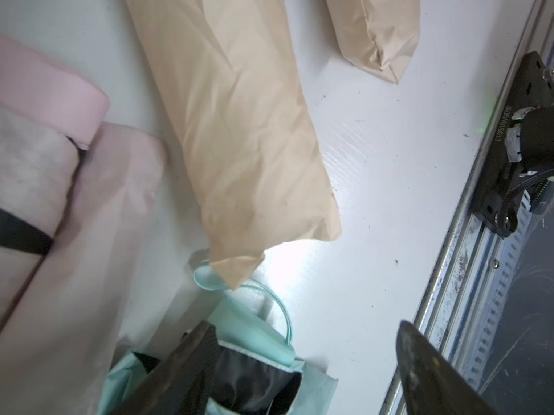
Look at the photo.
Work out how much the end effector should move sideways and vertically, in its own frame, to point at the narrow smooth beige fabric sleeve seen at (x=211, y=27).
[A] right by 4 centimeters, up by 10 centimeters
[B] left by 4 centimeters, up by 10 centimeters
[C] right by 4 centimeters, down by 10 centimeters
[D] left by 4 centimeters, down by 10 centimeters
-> [B] left by 4 centimeters, up by 10 centimeters
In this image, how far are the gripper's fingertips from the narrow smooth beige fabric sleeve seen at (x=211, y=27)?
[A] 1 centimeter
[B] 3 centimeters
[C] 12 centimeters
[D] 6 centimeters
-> [C] 12 centimeters
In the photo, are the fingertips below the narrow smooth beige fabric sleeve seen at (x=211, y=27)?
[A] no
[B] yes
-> [B] yes
